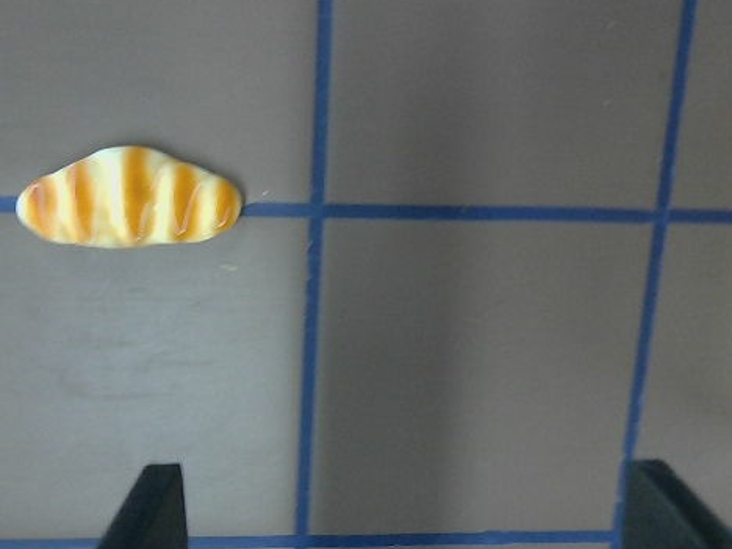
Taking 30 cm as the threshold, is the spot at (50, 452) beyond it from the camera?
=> yes
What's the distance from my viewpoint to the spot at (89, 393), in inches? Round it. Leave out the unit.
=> 20
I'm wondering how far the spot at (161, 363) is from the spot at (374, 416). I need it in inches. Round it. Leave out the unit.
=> 6
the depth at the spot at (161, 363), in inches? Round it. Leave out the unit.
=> 20
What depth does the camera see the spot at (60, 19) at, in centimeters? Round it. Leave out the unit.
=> 46
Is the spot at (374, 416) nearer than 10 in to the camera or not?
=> no
